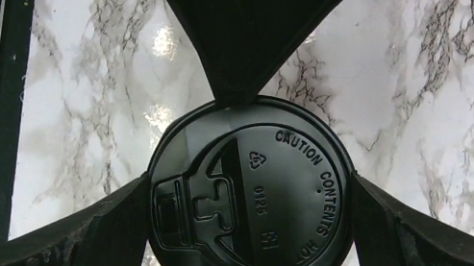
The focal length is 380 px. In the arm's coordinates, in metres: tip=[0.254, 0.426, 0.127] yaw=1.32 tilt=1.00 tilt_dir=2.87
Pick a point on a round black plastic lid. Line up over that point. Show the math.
Round black plastic lid: at (250, 228)
Going straight down, the gripper lands at: (249, 188)
Gap right in the picture ≈ 0.001 m
Gap up in the picture ≈ -0.015 m
Picture right, in the arm's axes = (cos(yaw), sin(yaw)) = (cos(1.32), sin(1.32)) = (0.248, 0.969)
Picture up, in the arm's axes = (-sin(yaw), cos(yaw)) = (-0.969, 0.248)
Move = gap right × picture right + gap up × picture up = 0.001 × (0.248, 0.969) + (-0.015) × (-0.969, 0.248) = (0.015, -0.003) m
New position = tip + move = (0.254, 0.426) + (0.015, -0.003) = (0.269, 0.423) m
Distance to move = √(0.015² + (-0.003)²) = 0.015 m
Lined up to begin with (within 0.02 m)? 0.015 < 0.02, so yes
